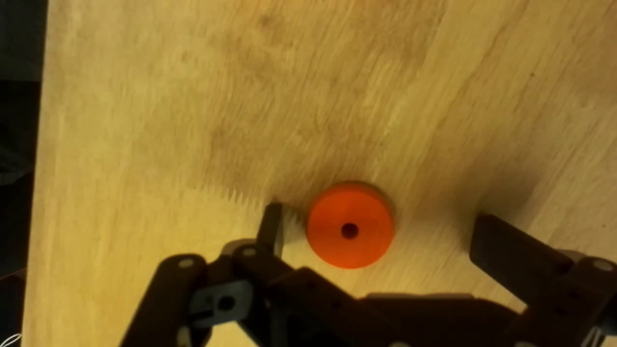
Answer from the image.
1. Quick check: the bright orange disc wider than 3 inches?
no
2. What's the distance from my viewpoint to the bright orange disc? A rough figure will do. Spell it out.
six inches
